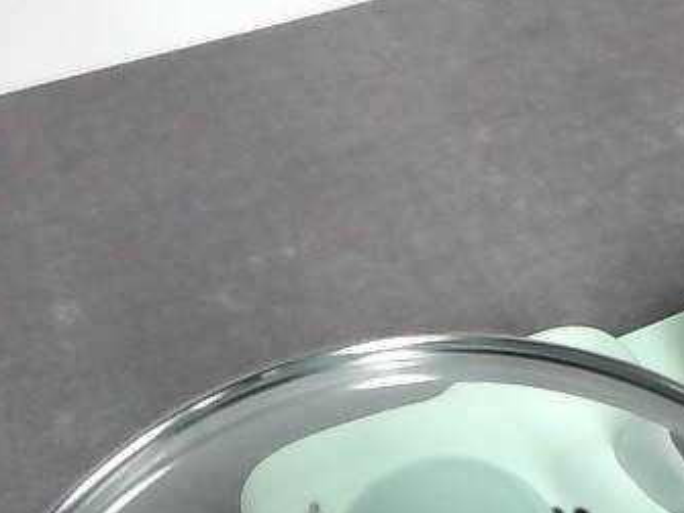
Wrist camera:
point x=54, y=415 depth (from camera) (m): 0.459
d(point x=54, y=415, point x=542, y=403) (m): 0.331
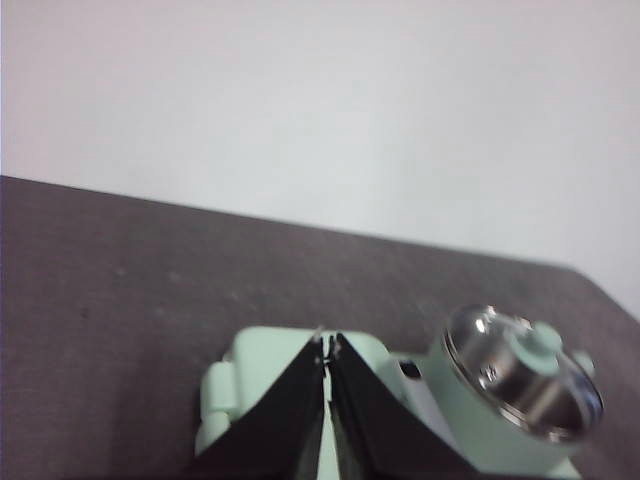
the flat rectangular cover at x=270, y=361 depth (from camera) (m): 0.409
d(point x=343, y=132, the flat rectangular cover at x=270, y=361) (m): 0.461
